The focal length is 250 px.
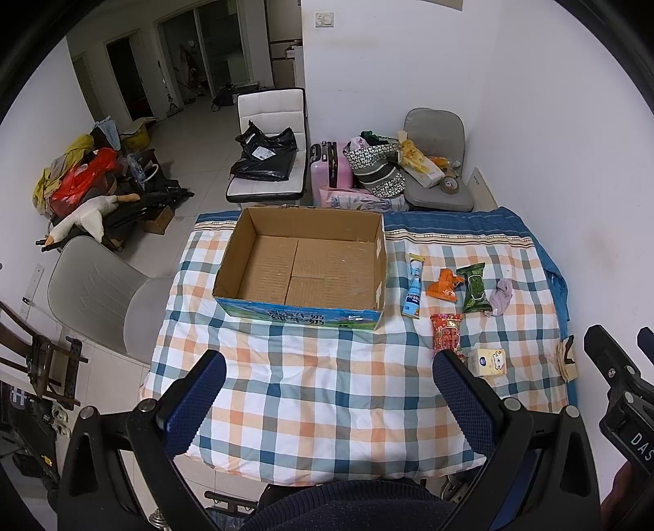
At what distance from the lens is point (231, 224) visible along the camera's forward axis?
70.6 cm

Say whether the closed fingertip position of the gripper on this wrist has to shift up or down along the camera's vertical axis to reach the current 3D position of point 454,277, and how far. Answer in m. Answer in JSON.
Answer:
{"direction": "up", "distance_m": 0.036}

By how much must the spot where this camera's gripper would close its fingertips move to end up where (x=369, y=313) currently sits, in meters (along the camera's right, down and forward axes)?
(0.073, 0.031, 0.324)

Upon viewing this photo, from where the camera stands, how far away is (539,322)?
53.1 cm

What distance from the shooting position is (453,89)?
0.98 metres

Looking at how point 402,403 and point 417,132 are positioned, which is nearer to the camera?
point 402,403

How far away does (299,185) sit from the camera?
126.8 centimetres

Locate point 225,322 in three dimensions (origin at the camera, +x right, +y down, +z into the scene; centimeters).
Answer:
(-24.7, 10.7, 54.8)

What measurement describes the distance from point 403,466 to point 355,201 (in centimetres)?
124.6

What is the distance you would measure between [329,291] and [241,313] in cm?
21.1

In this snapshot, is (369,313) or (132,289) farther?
(132,289)

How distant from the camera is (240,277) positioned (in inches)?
23.66

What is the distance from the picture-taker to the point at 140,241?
66.22 inches

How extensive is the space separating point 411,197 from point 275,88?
11.937ft

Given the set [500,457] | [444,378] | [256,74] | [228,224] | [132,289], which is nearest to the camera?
[500,457]

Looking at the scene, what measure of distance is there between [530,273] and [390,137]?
45.88 inches

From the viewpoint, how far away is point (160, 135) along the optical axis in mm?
2813

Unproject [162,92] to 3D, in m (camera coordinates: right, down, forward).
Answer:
(-3.072, -3.399, 2.862)

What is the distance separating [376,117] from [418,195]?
54.4cm

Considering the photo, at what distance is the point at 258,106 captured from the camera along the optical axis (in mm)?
1182

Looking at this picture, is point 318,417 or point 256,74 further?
point 256,74

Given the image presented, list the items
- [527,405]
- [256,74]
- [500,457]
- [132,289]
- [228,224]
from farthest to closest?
[256,74]
[132,289]
[228,224]
[527,405]
[500,457]

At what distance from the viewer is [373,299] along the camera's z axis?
1.898 ft

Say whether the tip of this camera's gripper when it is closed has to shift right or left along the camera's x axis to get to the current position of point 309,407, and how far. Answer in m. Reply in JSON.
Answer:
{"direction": "left", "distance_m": 0.041}

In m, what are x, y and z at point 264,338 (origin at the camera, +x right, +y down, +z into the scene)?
(-0.141, 0.132, 0.516)

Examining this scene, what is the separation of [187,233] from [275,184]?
92.8 centimetres

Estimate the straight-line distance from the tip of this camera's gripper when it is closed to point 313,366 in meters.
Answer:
0.40
